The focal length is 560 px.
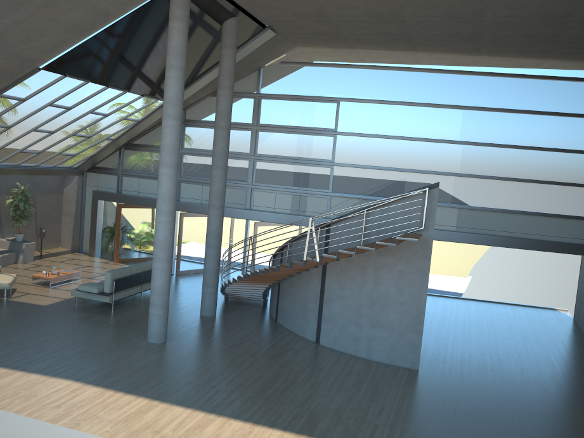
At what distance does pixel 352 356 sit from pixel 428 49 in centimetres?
858

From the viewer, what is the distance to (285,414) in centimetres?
845

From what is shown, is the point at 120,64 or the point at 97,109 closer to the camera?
the point at 120,64

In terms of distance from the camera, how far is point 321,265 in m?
11.9

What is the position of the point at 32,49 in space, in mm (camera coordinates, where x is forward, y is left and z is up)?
(10681, 4964, 3253)

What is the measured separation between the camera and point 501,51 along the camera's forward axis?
1461 cm

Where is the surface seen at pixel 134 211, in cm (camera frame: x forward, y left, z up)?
(1879, 527, 26)

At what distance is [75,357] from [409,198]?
6747 mm

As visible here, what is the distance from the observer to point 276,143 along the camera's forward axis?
16.7 m

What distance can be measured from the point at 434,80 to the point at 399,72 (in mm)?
1009

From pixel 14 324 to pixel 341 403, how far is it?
6.94 metres

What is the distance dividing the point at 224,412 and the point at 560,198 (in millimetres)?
11568

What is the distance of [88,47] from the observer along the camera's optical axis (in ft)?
37.3

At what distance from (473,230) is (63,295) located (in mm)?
11055

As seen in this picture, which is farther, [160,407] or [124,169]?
[124,169]

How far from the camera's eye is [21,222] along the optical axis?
1751cm

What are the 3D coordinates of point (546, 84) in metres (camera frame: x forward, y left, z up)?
(15.31, -6.91, 3.65)

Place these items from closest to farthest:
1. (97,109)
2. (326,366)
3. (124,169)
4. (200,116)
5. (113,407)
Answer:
(113,407) → (326,366) → (97,109) → (200,116) → (124,169)

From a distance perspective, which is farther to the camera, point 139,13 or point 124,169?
point 124,169

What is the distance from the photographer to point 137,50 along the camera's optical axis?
40.5ft

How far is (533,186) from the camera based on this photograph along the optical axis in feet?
51.1

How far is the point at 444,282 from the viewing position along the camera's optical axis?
2018 centimetres

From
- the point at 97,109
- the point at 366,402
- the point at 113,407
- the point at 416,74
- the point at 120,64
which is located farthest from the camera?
the point at 416,74
